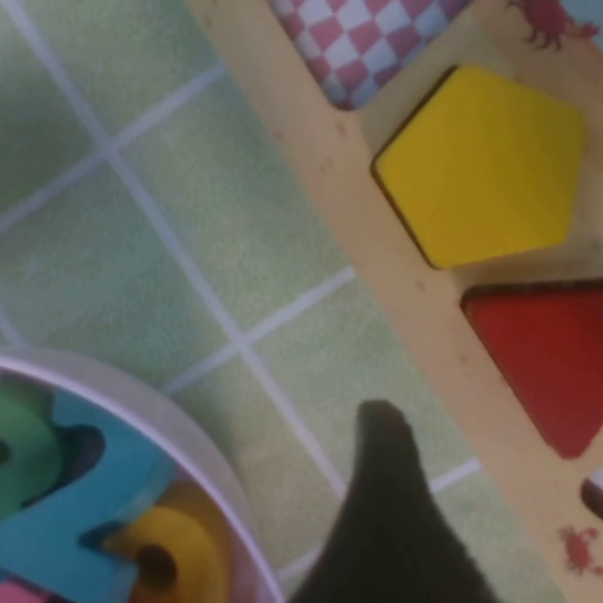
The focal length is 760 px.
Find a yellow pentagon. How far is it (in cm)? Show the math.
Location: (481, 160)
Endpoints: (439, 269), (519, 84)
Size in the image = √((519 - 439)² + (269 - 84)²) = 202 px
Real size ≈ 3.7 cm
Distance = focal length · real size / size in the image = 760 · 3.7 / 202 = 13.9 cm
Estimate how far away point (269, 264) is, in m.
0.159
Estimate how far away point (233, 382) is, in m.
0.164
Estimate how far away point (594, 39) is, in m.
0.144
